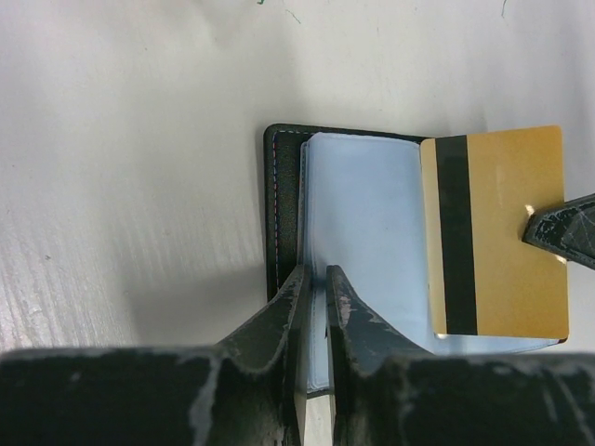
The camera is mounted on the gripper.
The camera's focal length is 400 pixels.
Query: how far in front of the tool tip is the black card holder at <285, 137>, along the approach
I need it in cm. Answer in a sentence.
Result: Along where the gripper points, the separation between its tips and the black card holder at <285, 137> is 4.0 cm.
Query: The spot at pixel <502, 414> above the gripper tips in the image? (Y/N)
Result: N.
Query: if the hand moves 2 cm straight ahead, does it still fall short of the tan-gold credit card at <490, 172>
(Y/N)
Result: Y
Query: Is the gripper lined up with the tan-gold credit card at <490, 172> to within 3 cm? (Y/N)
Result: N
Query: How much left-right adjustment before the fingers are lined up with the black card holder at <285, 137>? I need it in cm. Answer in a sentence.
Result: The lateral shift required before the jaws line up with the black card holder at <285, 137> is 1.2 cm left.
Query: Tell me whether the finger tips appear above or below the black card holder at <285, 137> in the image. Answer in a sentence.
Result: In the image, the finger tips are below the black card holder at <285, 137>.
